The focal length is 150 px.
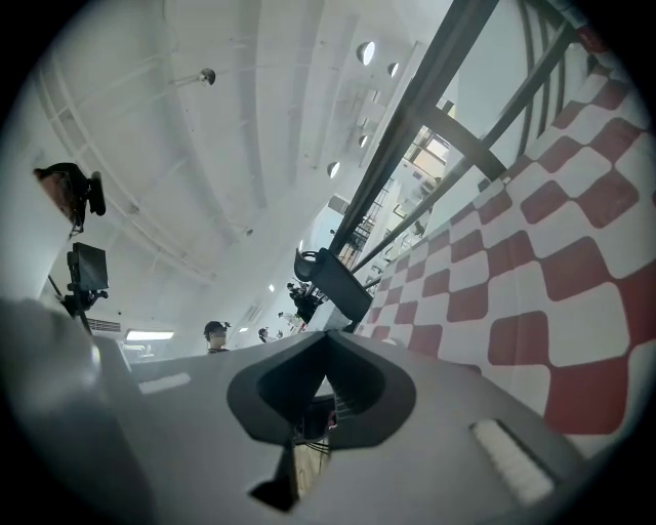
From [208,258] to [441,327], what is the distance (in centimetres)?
462.7

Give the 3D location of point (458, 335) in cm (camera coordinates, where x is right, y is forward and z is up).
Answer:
(23.2, 21.1, -13.5)

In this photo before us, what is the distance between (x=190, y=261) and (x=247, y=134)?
314.3 centimetres

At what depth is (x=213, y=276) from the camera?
3.704 m

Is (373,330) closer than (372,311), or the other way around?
(373,330)

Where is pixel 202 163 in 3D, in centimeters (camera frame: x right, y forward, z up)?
(-232.7, 213.0, 178.8)

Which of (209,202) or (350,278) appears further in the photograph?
(209,202)

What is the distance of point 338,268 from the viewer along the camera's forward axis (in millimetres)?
858

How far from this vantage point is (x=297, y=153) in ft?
12.935

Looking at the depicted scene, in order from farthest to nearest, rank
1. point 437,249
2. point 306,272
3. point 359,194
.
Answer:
point 306,272 > point 359,194 > point 437,249

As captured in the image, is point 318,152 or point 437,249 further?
point 318,152

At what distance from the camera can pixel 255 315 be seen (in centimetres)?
509.8

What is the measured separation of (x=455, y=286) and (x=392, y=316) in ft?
0.765

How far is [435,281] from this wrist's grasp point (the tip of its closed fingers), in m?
0.379

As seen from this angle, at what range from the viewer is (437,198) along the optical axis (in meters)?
0.470

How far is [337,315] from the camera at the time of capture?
4.285 ft

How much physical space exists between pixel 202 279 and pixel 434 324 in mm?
4711

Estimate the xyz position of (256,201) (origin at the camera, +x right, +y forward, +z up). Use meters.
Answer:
(-1.955, 3.902, 1.605)

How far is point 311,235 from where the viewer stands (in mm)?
5550

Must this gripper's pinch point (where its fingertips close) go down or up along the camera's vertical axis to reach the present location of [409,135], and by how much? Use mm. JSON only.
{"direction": "up", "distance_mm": 413}

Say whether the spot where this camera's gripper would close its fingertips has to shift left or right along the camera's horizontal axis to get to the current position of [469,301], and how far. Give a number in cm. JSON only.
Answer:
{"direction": "right", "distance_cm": 27.2}

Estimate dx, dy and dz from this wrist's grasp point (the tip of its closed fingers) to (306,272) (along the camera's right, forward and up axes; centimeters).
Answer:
(-14.6, 101.4, -3.8)

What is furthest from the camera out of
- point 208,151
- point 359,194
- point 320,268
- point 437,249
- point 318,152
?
point 318,152

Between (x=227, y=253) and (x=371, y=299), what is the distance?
163.32 inches

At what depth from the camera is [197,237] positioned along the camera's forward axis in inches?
115.01

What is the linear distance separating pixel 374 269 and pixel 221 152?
4.113m

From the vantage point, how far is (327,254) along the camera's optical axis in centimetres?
84.9
